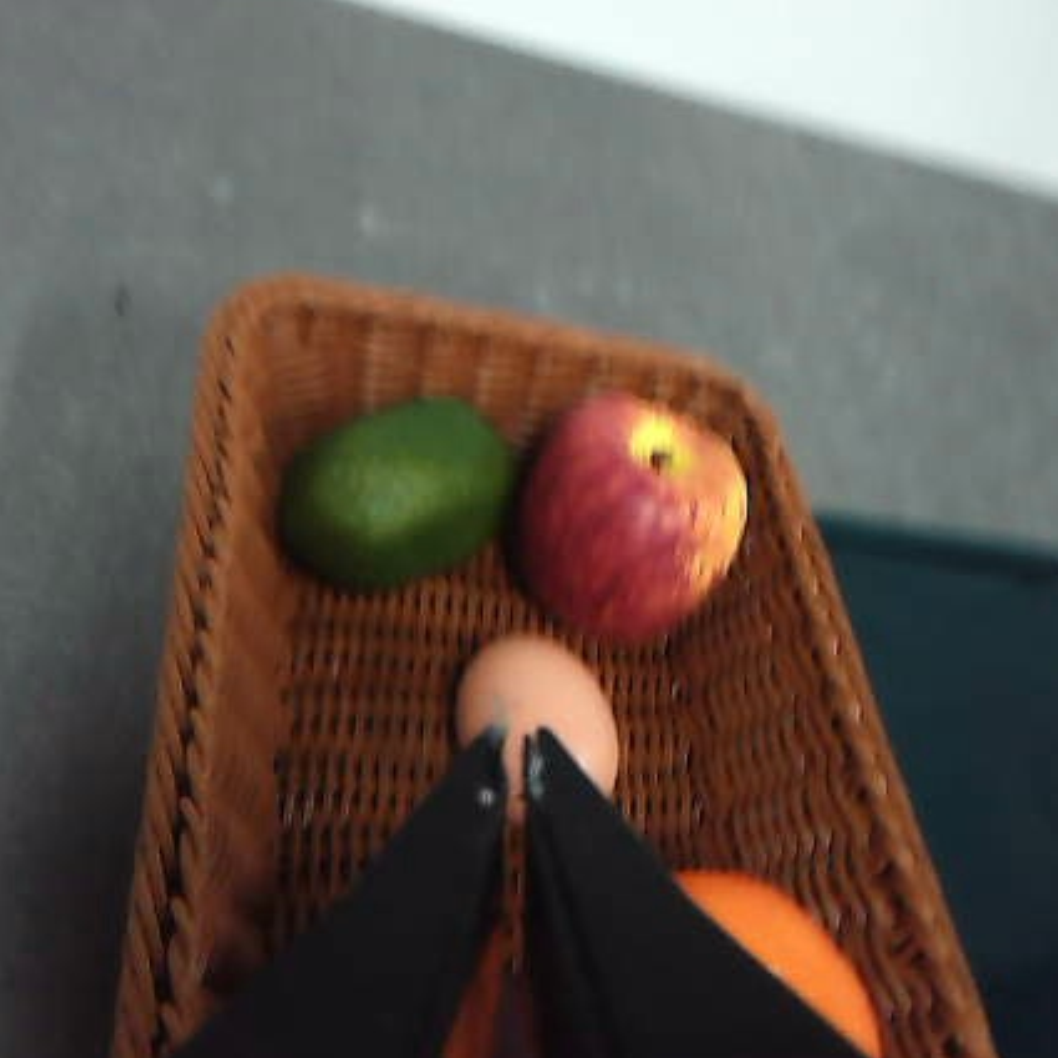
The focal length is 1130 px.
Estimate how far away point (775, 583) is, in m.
0.366
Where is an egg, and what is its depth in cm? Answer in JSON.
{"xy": [524, 683], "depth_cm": 31.3}
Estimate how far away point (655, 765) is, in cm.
35.7
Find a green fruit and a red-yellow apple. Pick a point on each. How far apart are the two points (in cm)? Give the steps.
Green fruit: pixel (397, 496), depth ≈ 32.6 cm
Red-yellow apple: pixel (633, 501), depth ≈ 33.2 cm
Offset in the image plane ≈ 6.9 cm
Depth offset = 33.2 - 32.6 = 0.6 cm
Straight-line distance = √(offset in the image plane² + depth offset²) = √(6.9² + 0.6²) = 6.9 cm
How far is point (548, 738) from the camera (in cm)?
12.2
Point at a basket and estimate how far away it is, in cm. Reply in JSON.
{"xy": [302, 705], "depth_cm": 32.8}
